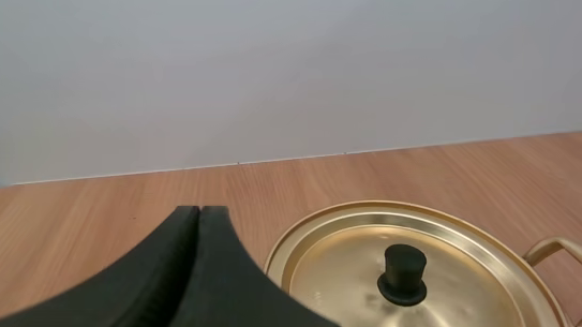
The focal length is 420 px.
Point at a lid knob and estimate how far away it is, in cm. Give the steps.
Position in the image: (402, 286)
Edge pixels: (401, 244), (401, 306)
Span in the image = 306 - 244 = 62 px
Real span ≈ 3.3 cm
Distance from the camera = focal length × real span / span in the image = 420 × 3.3 / 62 = 22.4 cm
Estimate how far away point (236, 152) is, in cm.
54.0
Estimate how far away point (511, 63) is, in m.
0.497
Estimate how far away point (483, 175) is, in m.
0.458
